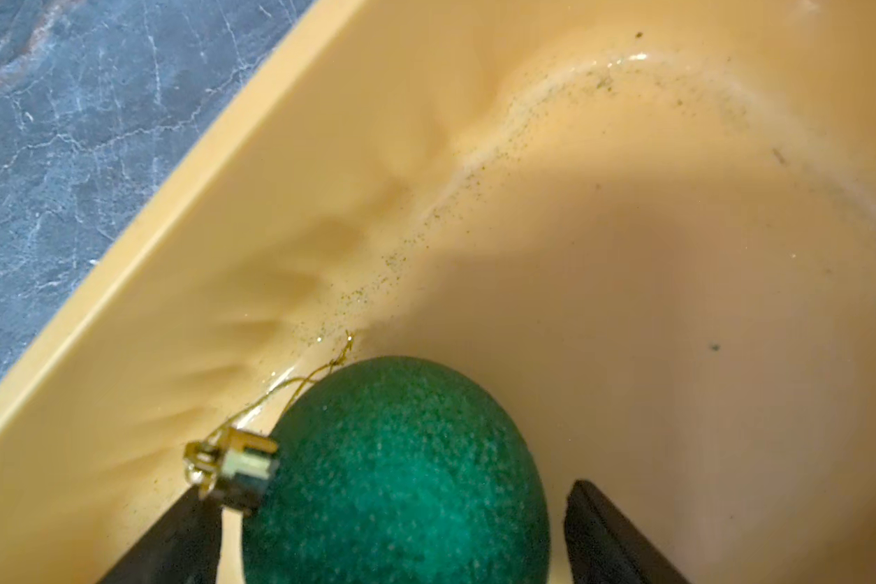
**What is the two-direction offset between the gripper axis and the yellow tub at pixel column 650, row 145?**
Move 0.061 meters right and 0.059 meters up.

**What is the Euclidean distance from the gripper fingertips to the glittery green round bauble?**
Around 0.026 meters to the glittery green round bauble.

